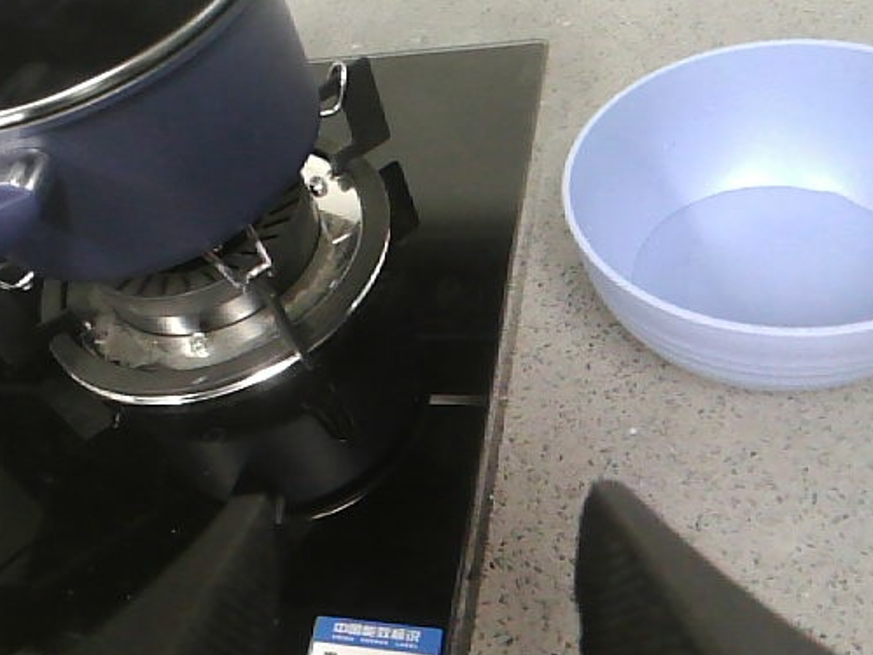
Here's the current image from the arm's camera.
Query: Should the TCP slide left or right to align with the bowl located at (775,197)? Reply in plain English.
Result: Measured against the claw, the bowl lies right.
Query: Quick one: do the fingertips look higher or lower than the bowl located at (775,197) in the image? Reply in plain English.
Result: The fingertips are lower in the image.
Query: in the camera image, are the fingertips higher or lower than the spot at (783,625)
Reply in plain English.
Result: The fingertips are higher in the camera image.
